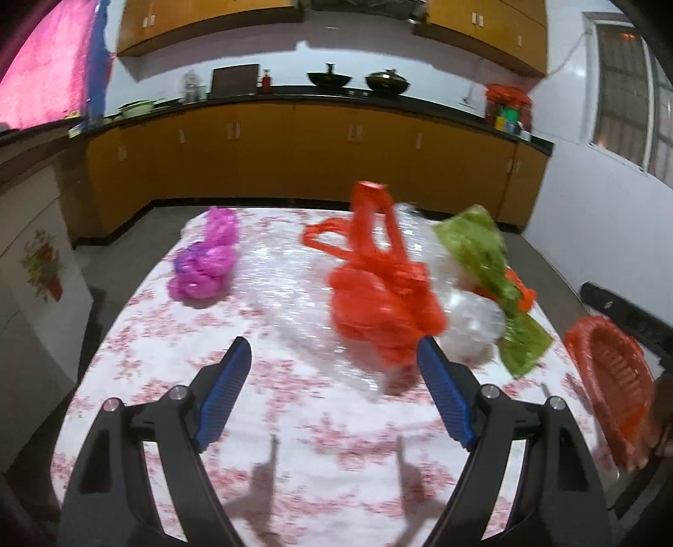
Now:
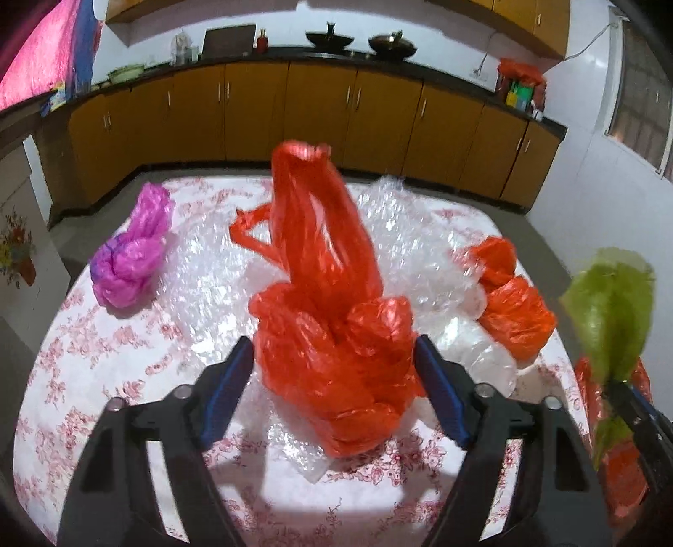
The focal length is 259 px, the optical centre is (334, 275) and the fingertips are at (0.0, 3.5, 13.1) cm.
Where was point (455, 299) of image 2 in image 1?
[454, 279]
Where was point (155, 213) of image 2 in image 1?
[229, 228]
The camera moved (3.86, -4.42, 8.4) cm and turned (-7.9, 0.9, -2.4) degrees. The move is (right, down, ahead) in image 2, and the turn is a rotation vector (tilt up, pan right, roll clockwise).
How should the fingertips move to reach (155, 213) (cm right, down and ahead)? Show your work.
Match in image 1: (229, 228)
Lens distortion: too large to triangulate
Estimated depth: about 19.3 cm
Right of the camera: about -16.7 cm
Down from the camera: about -5.7 cm
From the fingertips = (right, down, depth) - fingertips = (-16.7, -5.7, 19.3) - (0.0, 3.5, 13.1) = (-16.7, -9.2, 6.2) cm
If I closed now, would that point be between the fingertips? no
